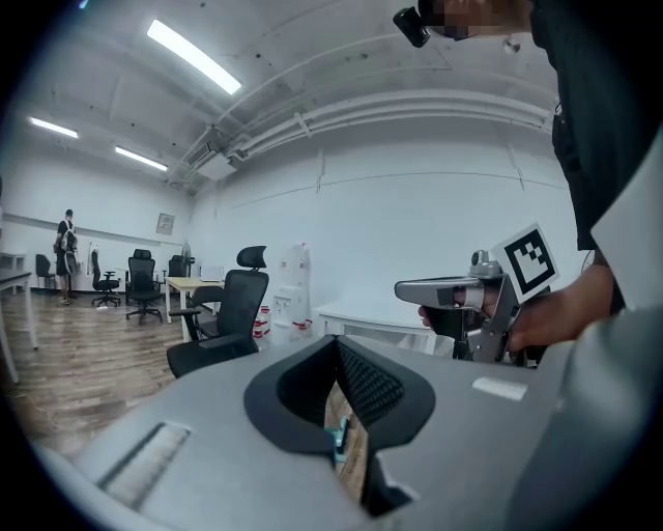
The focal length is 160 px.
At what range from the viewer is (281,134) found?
5.494 feet

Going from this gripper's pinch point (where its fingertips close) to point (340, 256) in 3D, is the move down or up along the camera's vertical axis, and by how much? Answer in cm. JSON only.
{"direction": "up", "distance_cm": 12.9}

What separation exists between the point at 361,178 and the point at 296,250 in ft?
3.638

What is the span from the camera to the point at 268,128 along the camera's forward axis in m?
1.860

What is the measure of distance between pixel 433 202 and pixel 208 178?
15.340 feet

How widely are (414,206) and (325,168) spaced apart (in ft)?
4.026

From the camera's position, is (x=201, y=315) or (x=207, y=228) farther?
(x=207, y=228)

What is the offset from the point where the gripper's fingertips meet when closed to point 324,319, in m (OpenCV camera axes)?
(-0.074, 0.356, 0.985)

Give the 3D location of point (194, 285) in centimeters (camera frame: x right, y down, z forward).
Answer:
(-166.4, 26.4, 148.8)

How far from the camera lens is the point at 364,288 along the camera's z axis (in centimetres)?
157.7

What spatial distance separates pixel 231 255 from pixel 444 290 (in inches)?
118.97

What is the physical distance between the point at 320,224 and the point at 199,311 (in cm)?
148.6

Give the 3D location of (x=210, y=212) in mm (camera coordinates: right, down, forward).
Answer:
(-2851, -1195, 2974)

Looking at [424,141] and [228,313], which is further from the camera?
[424,141]

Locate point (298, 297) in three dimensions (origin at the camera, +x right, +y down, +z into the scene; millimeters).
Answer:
(-380, 364, 1650)

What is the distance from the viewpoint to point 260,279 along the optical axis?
1.012 m

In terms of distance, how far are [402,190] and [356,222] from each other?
0.599m

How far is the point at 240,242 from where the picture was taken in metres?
2.394

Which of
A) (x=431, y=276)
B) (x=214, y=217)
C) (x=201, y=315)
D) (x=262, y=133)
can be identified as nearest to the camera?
(x=431, y=276)

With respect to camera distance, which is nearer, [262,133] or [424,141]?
[424,141]

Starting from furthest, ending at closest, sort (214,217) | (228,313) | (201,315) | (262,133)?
(214,217) > (201,315) > (262,133) > (228,313)

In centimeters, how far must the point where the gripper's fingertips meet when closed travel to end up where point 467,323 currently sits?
19.4

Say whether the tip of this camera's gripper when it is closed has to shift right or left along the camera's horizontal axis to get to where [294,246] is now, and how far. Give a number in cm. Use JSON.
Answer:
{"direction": "left", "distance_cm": 44.3}

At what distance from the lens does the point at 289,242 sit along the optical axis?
1985 mm

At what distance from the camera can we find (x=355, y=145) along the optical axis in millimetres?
1728

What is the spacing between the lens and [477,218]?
117.6cm

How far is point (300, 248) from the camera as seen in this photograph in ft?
5.759
